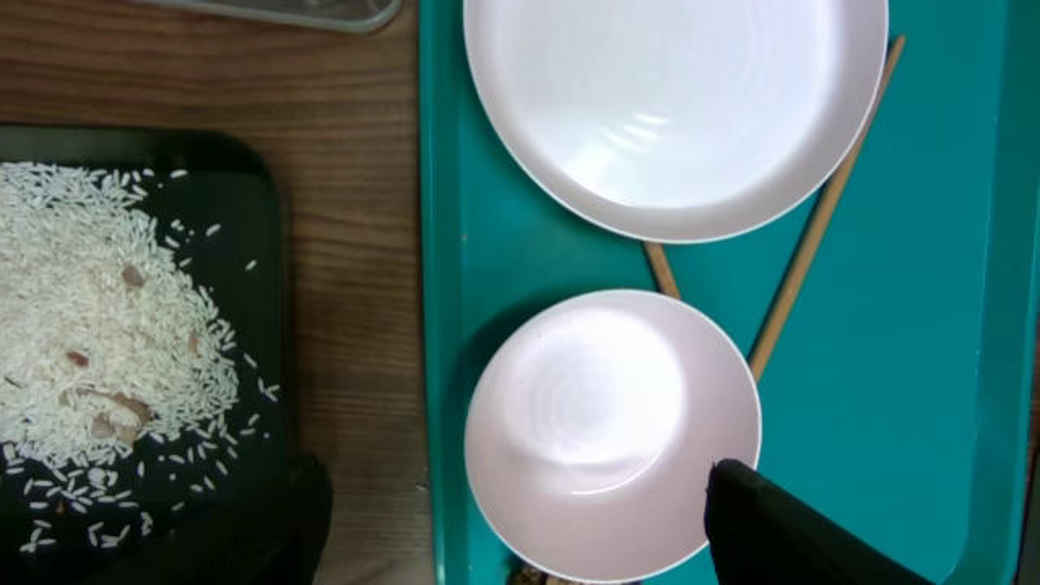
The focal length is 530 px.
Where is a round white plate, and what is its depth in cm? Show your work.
Location: (676, 108)
Opposite edges: (491, 121), (863, 121)
Size in pixels = 863 - 491 = 372 px
Real size ≈ 16.6 cm
Distance = focal length · real size / size in pixels = 530 · 16.6 / 372 = 23.7 cm
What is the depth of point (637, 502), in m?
0.241
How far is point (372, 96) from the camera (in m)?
0.229
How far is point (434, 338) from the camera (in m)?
0.228
